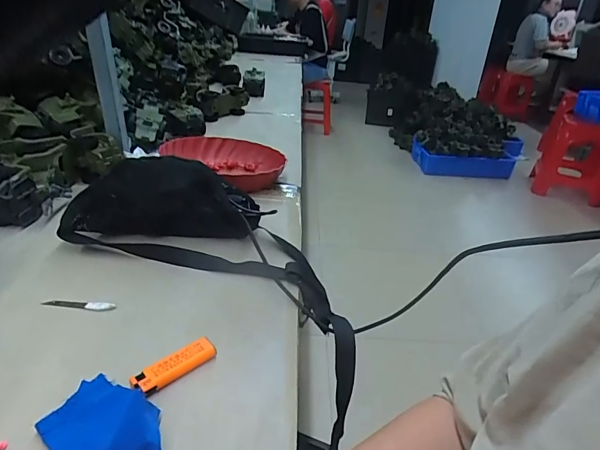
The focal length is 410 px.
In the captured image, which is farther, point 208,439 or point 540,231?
point 540,231

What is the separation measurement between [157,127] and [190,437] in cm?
79.1

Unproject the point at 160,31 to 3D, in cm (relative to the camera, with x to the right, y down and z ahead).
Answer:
(-46.5, -64.6, 135.4)

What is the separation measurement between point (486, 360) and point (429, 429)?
0.072m

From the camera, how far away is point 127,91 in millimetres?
1093

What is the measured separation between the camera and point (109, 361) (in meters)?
0.406

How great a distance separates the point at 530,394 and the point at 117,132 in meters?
0.808

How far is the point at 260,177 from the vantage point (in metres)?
0.746

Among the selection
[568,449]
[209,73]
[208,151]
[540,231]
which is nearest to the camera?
[568,449]

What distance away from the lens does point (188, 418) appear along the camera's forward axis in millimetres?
355

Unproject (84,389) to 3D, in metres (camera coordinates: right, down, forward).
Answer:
(-0.198, 0.151, 0.372)

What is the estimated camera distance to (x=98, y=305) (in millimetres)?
470

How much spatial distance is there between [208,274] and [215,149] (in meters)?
0.429

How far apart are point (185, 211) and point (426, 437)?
42.1 cm

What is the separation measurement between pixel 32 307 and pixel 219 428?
0.272 m

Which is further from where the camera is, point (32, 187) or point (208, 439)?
point (32, 187)

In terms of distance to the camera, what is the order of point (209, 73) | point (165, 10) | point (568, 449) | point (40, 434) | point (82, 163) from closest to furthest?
point (568, 449) < point (40, 434) < point (82, 163) < point (165, 10) < point (209, 73)

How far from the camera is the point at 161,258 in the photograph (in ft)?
1.819

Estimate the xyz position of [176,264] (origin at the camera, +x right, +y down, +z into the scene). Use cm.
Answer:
(-16.8, 5.3, 55.0)

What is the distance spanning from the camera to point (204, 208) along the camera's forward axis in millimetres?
584

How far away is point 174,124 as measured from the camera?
40.87 inches

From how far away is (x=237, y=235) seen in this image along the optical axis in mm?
598

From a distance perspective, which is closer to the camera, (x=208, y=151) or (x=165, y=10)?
(x=208, y=151)
